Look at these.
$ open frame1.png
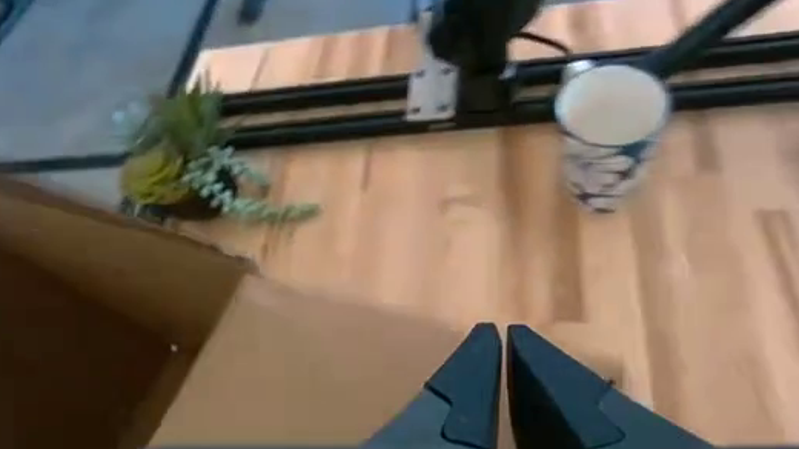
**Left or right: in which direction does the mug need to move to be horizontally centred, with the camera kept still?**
left

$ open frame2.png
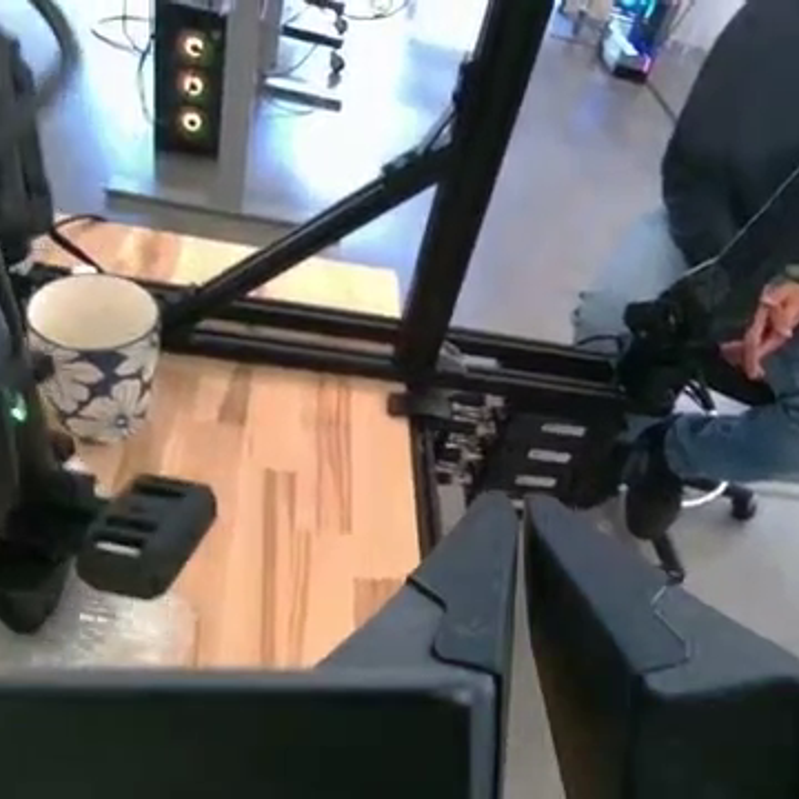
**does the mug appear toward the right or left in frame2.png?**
left

